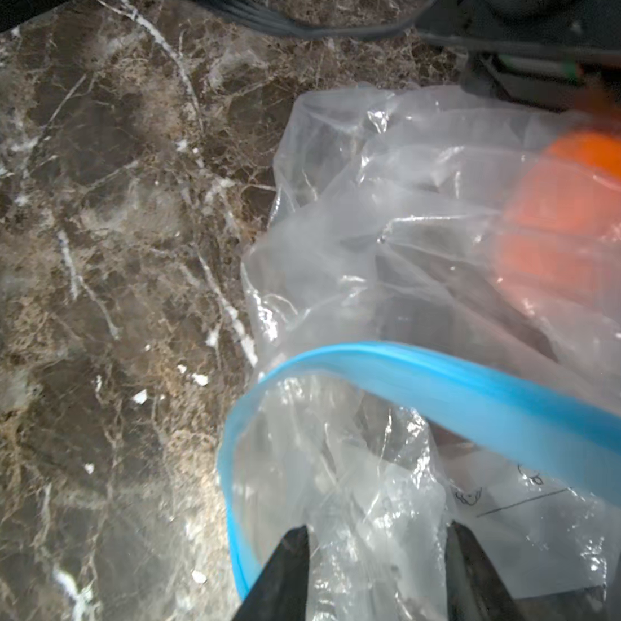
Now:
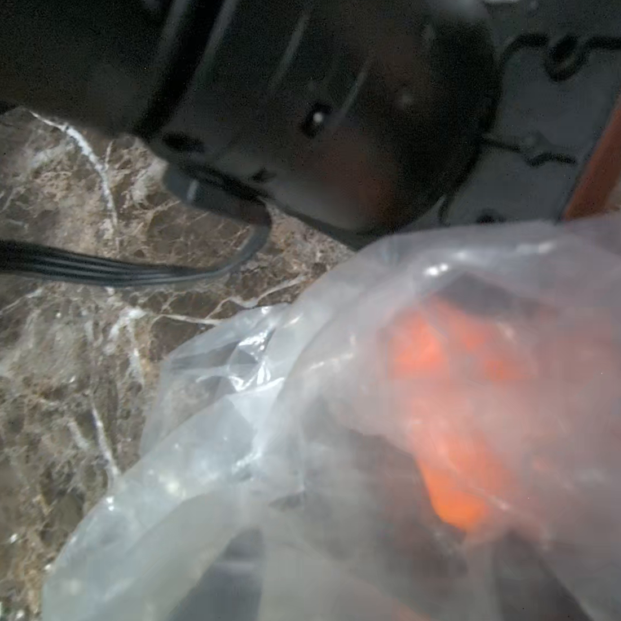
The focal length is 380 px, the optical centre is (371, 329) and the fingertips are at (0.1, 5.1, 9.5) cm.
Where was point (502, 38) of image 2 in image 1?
out of view
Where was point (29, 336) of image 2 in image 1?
[133, 199]
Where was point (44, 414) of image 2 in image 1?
[157, 260]
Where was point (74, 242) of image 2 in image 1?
[161, 122]
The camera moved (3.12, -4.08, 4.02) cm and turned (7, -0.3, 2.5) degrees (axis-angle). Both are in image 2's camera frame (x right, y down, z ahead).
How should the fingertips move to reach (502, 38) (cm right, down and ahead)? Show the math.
In image 1: out of view, so can't triangulate
Depth ≈ 8.1 cm
Right of the camera ≈ 2.8 cm
Down from the camera ≈ -5.8 cm
From the fingertips = (right, down, depth) − fingertips = (2.8, -5.8, 8.1) − (0.1, 5.1, 9.5) = (2.7, -10.9, -1.4) cm
Would closing now pinch that exact spot? no
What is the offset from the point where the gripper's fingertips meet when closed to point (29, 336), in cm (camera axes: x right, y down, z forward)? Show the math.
In image 1: (133, 199)
Lens distortion: small
With the camera's turn undone = (133, 199) rotated by (-7, 0.3, -2.5) degrees = (139, 259)
Disparity in x = 139 − 29 = 110 px
Pixels from centre = 139 − 371 = -232 px
Depth = (focal length × move right − pixels from centre × move ahead) / disparity = (380 × 3.12 − (-232) × 4.02) / 110 = (1185.6 − (-932.64)) / 110 = 2118.24 / 110 = 19.3 cm
Right of the camera = (x − centre x) × depth / focal length = (29 − 371) × 19.3 / 380 = -17.4 cm
Down from the camera = (y − centre y) × depth / focal length = (336 − 329) × 19.3 / 380 = 0.4 cm
From the fingertips = (right, down, depth) − fingertips = (-17.4, 0.4, 19.3) − (0.1, 5.1, 9.5) = (-17.5, -4.7, 9.8) cm
Would closing now pinch that exact spot? no
